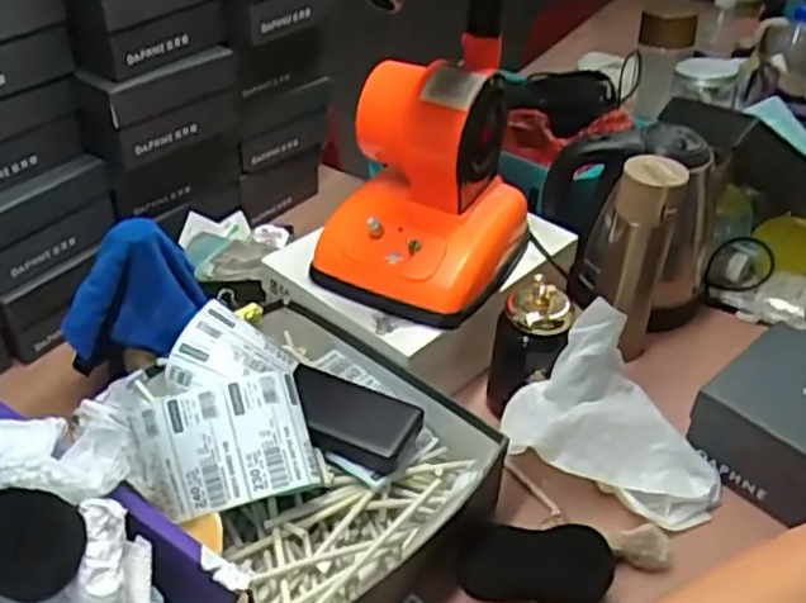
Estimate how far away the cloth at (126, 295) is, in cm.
78.6
